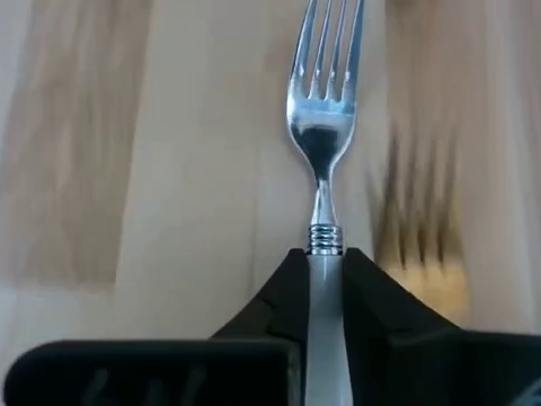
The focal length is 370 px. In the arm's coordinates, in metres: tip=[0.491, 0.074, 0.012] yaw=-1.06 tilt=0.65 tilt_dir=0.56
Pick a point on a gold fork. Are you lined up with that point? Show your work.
Gold fork: at (425, 243)
Spot straight below the gripper: (318, 268)
Gap right in the picture ≈ 0.036 m
Gap up in the picture ≈ 0.009 m
Picture right, in the arm's axes = (cos(yaw), sin(yaw)) = (cos(-1.06), sin(-1.06)) = (0.489, -0.872)
Picture up, in the arm's axes = (-sin(yaw), cos(yaw)) = (0.872, 0.489)
Move = gap right * picture right + gap up * picture up = 0.036 * (0.489, -0.872) + 0.009 * (0.872, 0.489) = (0.025, -0.027) m
Goal = tip + move = (0.491, 0.074) + (0.025, -0.027) = (0.516, 0.047) m
Length of the move = sqrt(0.025^2 + (-0.027)^2) = 0.037 m
Lined up (within 0.02 m)? 0.037 >= 0.02, so no
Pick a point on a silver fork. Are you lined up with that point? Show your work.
Silver fork: at (324, 124)
Spot straight below the gripper: (318, 268)
Gap right in the picture ≈ 0.004 m
Gap up in the picture ≈ 0.050 m
Picture right, in the arm's axes = (cos(yaw), sin(yaw)) = (cos(-1.06), sin(-1.06)) = (0.489, -0.872)
Picture up, in the arm's axes = (-sin(yaw), cos(yaw)) = (0.872, 0.489)
Move = gap right * picture right + gap up * picture up = 0.004 * (0.489, -0.872) + 0.050 * (0.872, 0.489) = (0.046, 0.021) m
Goal = tip + move = (0.491, 0.074) + (0.046, 0.021) = (0.537, 0.095) m
Length of the move = sqrt(0.046^2 + 0.021^2) = 0.051 m
Lined up (within 0.02 m)? 0.051 >= 0.02, so no
